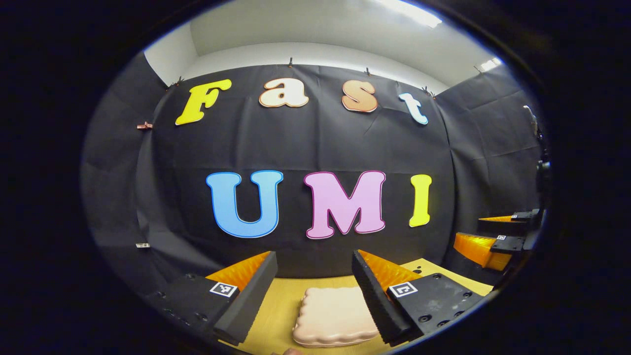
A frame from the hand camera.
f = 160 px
Seen from the camera, which is farther off, the spot at pixel (424,201) or the spot at pixel (210,249)? -> the spot at pixel (424,201)
The spot at pixel (329,80) vs the spot at pixel (240,121): is the first one nearer the camera? (Y/N) -> N
Can you tell how far the spot at pixel (264,110) is from the camera? A rough figure will do. -> ~64 centimeters
I'm wondering how far the spot at pixel (329,80) is from the spot at pixel (424,201). A rough figure will do. -> ~93 centimeters
Find the distance between the spot at pixel (360,75) and the spot at pixel (210,249). A rough figure will do. -> ~140 centimeters
Tell me the distance from the camera to the spot at pixel (360,75). A rough figure will do. -> ~77 centimeters
